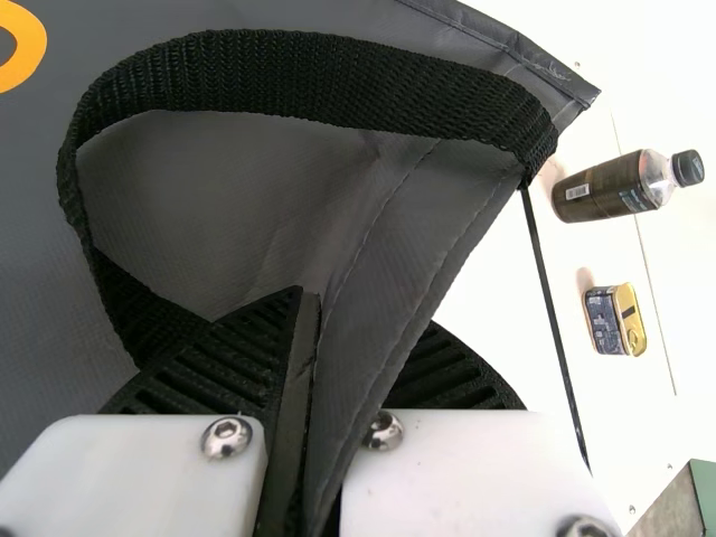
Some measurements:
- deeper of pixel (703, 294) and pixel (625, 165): pixel (703, 294)
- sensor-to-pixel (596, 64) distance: 73.6 centimetres
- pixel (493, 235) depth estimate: 51.9 centimetres
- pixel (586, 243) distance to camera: 63.3 centimetres
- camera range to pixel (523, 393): 50.7 centimetres
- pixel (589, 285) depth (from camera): 61.8 centimetres
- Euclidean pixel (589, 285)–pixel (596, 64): 39.7 centimetres
